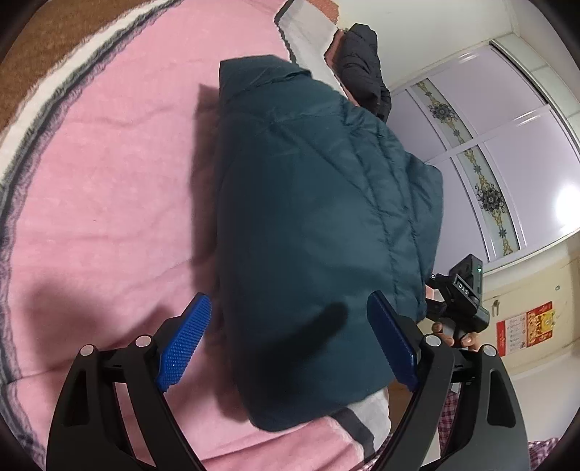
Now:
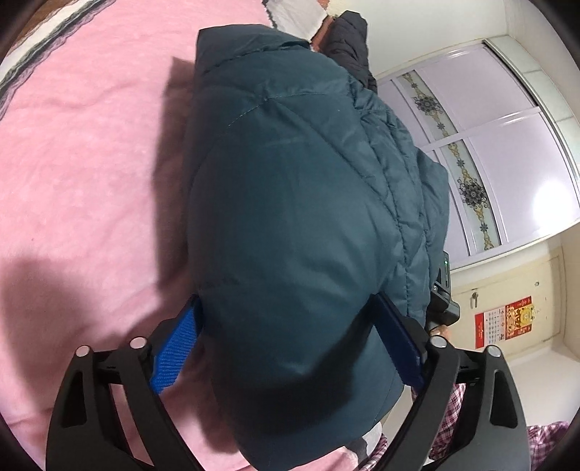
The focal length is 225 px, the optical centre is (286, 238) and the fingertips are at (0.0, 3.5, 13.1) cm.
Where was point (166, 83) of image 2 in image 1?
[196, 107]
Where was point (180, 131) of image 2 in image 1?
[210, 147]
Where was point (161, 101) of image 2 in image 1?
[193, 123]
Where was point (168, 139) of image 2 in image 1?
[201, 153]
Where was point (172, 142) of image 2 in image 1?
[204, 156]
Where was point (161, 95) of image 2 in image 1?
[193, 117]
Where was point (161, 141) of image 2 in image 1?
[195, 154]
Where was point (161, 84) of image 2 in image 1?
[192, 108]
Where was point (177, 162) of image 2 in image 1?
[209, 171]
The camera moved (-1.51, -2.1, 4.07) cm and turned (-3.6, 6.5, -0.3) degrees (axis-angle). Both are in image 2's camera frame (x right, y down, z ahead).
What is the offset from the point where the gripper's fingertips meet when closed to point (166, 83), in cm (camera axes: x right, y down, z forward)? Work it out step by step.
Same point in image 1: (196, 107)
Lens distortion: too large to triangulate
Depth ~ 14.8 cm
Right of the camera ~ -11.1 cm
Down from the camera ~ -14.2 cm
From the fingertips = (right, down, depth) - fingertips = (-11.1, -14.2, 14.8) - (0.0, 3.5, 13.1) = (-11.1, -17.7, 1.7) cm
Is that point where the fingertips would close? no
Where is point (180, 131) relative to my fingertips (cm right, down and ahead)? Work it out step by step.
Same point in image 1: (210, 147)
Lens distortion: too large to triangulate
Depth ~ 15.0 cm
Right of the camera ~ -8.5 cm
Down from the camera ~ -8.5 cm
From the fingertips = (right, down, depth) - fingertips = (-8.5, -8.5, 15.0) - (0.0, 3.5, 13.1) = (-8.5, -12.0, 1.9) cm
Is that point where the fingertips would close? no
